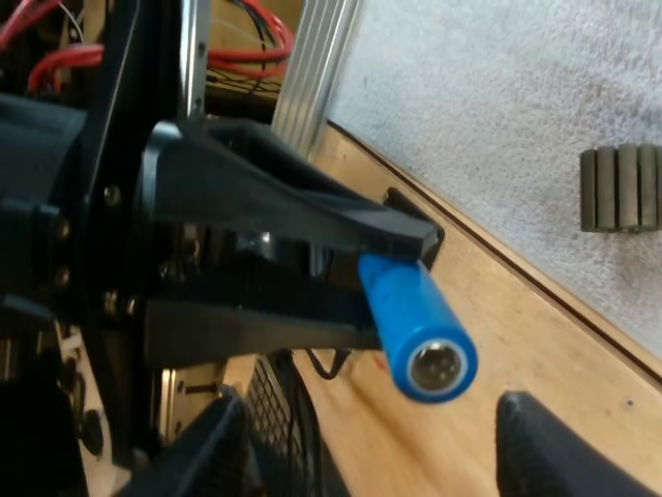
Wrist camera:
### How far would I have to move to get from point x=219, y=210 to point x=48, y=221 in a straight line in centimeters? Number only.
5.0

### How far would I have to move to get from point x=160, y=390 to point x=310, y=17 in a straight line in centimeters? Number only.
47.9

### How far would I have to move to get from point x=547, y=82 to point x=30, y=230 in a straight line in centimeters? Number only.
31.7

